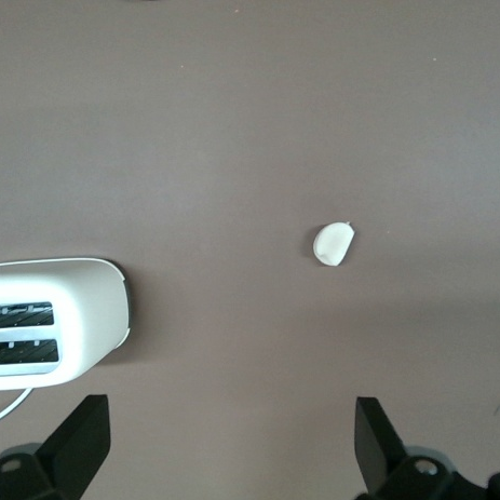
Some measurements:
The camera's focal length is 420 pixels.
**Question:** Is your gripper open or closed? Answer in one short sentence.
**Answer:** My gripper is open.

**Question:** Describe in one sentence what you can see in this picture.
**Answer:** A white toaster sits at the left of a plain greyish-brown surface, with a small white rounded object to its right and two black gripper fingers at the bottom.

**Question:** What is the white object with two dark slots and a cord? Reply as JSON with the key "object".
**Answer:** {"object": "toaster"}

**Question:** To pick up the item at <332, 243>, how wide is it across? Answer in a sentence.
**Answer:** The estimated width of the item at <332, 243> is 48 mm.

